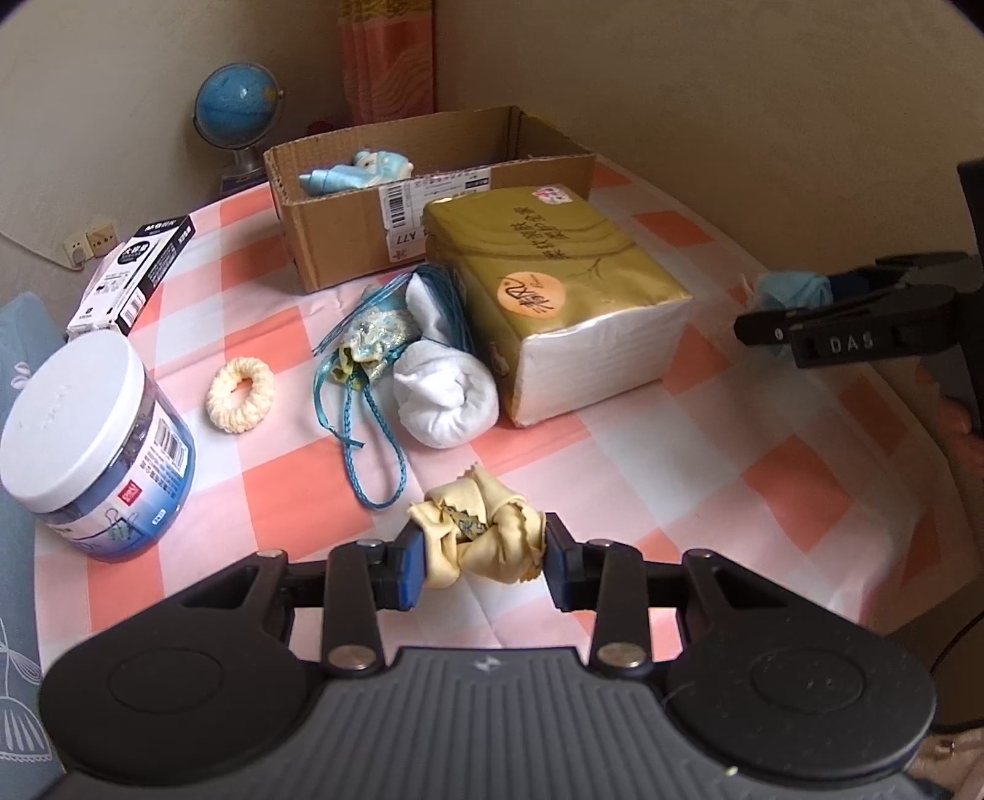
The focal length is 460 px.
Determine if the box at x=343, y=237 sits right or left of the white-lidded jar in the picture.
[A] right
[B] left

[A]

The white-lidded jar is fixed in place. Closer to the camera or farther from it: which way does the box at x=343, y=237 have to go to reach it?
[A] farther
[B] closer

[B]

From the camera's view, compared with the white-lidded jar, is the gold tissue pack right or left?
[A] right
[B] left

[A]

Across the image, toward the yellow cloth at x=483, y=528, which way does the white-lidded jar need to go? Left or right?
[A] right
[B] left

[A]

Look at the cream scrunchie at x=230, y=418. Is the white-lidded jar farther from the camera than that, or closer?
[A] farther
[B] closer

[B]

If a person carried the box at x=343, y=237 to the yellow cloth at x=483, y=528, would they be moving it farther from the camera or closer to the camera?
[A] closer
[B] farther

[A]

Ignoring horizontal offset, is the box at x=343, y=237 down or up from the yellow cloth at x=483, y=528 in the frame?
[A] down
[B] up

[B]

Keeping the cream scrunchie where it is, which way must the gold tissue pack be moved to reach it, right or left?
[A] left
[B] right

[A]

